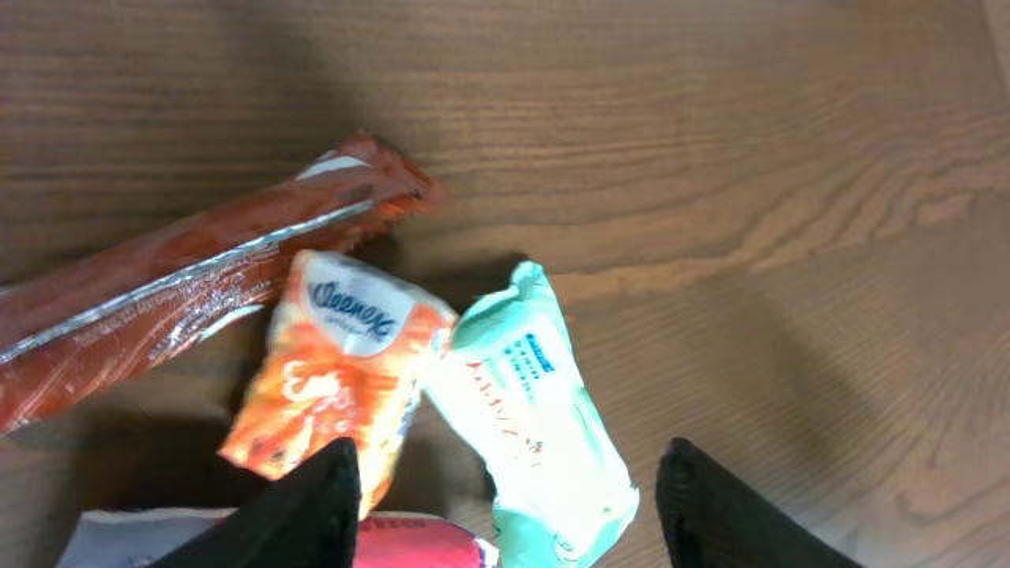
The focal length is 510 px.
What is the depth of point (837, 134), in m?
0.390
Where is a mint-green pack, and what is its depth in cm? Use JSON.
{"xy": [510, 396], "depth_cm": 18.8}
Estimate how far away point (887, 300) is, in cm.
39.3
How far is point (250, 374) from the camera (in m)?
0.184
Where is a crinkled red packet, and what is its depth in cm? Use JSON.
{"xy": [106, 316], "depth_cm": 14.1}
